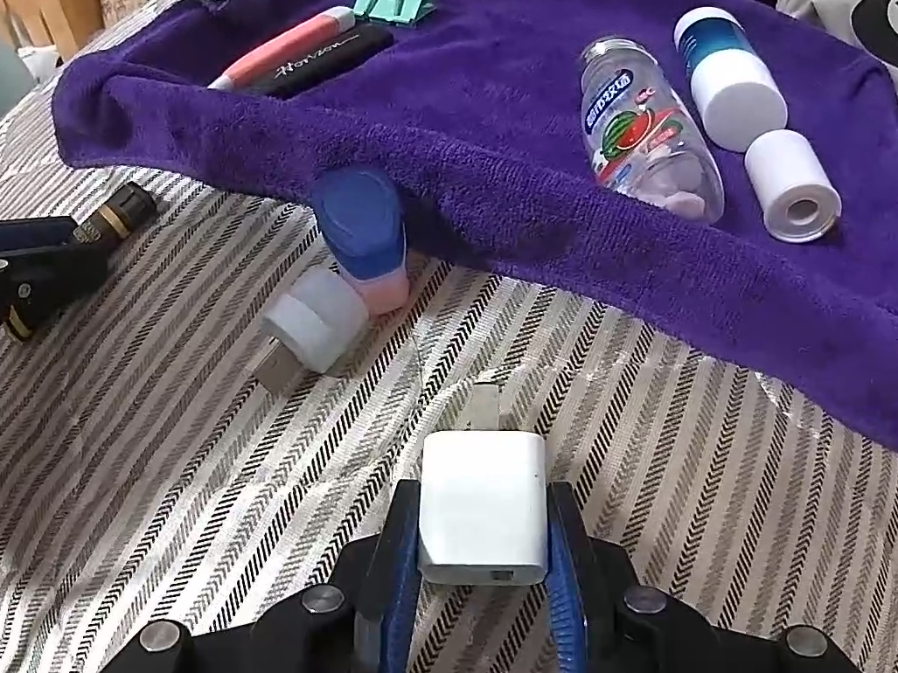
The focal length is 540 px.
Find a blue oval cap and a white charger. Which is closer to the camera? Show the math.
Blue oval cap: pixel (353, 201), depth ≈ 13.2 cm
White charger: pixel (484, 477), depth ≈ 10.5 cm
Compare the depths: 10.5 < 13.2
Closer: white charger
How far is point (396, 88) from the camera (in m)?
0.20
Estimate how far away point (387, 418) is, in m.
0.14
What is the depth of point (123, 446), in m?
0.13
